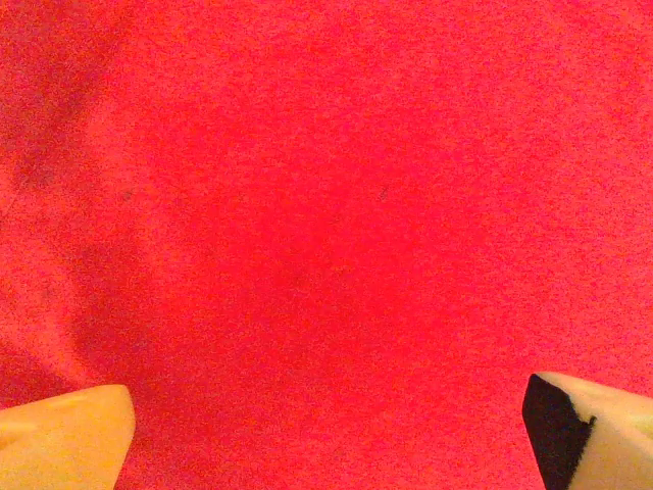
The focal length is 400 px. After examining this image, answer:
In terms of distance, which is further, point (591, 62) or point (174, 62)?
point (591, 62)

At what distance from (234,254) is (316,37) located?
0.06 metres

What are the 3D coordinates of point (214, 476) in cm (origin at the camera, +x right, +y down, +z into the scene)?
(-3.1, 6.6, 11.4)

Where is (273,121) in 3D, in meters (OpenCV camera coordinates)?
(-0.012, -0.032, 0.105)

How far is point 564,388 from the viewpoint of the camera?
0.262 feet

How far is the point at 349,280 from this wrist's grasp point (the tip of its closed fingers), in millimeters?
34

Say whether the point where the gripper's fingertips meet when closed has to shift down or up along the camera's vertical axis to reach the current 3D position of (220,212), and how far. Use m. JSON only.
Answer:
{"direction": "up", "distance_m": 0.043}

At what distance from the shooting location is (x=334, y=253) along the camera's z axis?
0.11 meters

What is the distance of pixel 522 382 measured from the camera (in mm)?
133

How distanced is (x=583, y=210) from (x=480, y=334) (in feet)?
0.17

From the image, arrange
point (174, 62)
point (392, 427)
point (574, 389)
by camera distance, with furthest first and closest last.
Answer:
point (392, 427) > point (174, 62) > point (574, 389)

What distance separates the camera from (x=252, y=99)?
10.4 centimetres

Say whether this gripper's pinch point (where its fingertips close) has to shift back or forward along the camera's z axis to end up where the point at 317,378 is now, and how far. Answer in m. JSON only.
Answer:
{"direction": "forward", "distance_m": 0.023}

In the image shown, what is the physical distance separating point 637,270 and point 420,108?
0.319ft

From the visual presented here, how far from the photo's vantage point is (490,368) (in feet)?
0.42

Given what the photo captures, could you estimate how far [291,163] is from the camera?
0.11 metres

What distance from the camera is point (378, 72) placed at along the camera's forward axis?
11.0 cm

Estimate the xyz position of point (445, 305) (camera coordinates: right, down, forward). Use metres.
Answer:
(0.038, 0.018, 0.123)

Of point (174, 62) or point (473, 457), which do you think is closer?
point (174, 62)

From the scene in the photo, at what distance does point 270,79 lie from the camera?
104mm

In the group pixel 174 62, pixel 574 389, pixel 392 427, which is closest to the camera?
pixel 574 389

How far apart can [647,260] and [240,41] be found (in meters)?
0.15

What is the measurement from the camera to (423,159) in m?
0.12

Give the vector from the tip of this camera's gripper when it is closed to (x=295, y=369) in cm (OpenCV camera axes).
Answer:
(-0.9, 0.1, 2.1)

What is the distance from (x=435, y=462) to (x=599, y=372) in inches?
2.65

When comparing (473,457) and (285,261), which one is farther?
(473,457)

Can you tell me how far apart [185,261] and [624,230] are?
0.14m
